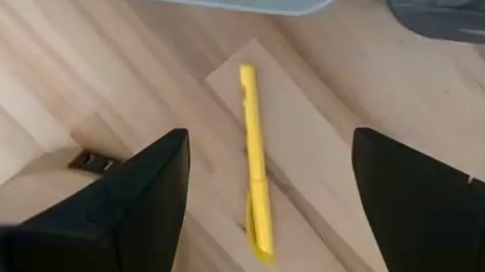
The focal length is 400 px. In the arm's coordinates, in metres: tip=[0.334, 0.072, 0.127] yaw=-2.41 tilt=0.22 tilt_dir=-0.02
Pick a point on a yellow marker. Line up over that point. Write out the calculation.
Yellow marker: at (258, 205)
Where the gripper would land: (294, 66)
Error right in the image ≈ -0.022 m
Error up in the image ≈ -0.092 m
Image right, in the arm's axes = (cos(yaw), sin(yaw)) = (cos(-2.41), sin(-2.41)) = (-0.744, -0.668)
Image up, in the arm's axes = (-sin(yaw), cos(yaw)) = (0.668, -0.744)
Move = error right · image right + error up · image up = -0.022 · (-0.744, -0.668) + (-0.092) · (0.668, -0.744) = (-0.045, 0.083) m
Goal = tip + move = (0.334, 0.072) + (-0.045, 0.083) = (0.289, 0.155) m
Distance to move = √((-0.045)² + 0.083²) = 0.094 m
Lined up before the move (within 0.02 m)? 0.094 ≥ 0.02, so no
